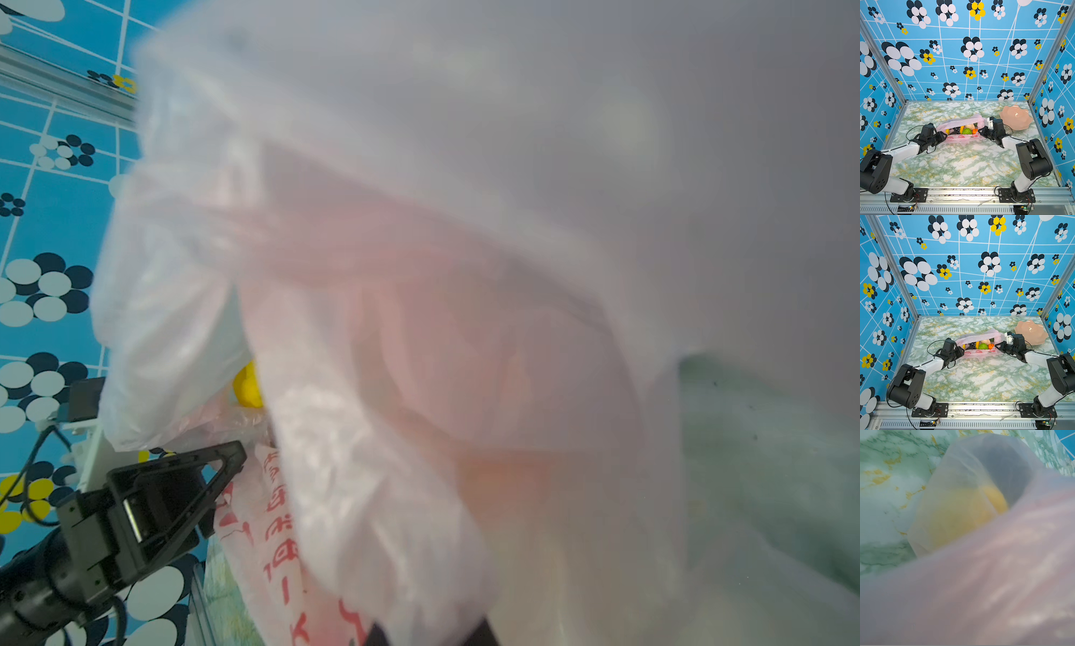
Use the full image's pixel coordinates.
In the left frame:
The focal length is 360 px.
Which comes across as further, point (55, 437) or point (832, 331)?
point (55, 437)

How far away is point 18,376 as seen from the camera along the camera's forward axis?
515 millimetres

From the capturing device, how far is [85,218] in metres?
0.561

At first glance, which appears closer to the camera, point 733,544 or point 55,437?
point 733,544

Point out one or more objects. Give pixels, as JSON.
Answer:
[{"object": "bag", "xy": [438, 335]}]

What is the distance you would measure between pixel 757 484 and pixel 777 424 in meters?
0.017

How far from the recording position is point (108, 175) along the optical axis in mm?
577

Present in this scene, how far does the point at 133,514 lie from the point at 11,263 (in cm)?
53.2

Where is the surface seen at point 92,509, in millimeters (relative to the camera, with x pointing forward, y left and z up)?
(231, 217, -112)

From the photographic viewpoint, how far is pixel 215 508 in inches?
10.57

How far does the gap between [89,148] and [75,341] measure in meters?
0.288

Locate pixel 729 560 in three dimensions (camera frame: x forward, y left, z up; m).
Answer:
(0.110, -0.089, -0.067)

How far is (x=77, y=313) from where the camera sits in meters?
0.554

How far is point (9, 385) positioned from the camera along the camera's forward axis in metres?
0.509

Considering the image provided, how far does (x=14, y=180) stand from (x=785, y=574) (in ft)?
2.796

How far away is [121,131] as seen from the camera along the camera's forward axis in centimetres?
58.8

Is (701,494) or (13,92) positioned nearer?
(701,494)

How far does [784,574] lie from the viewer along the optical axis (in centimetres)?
10.2
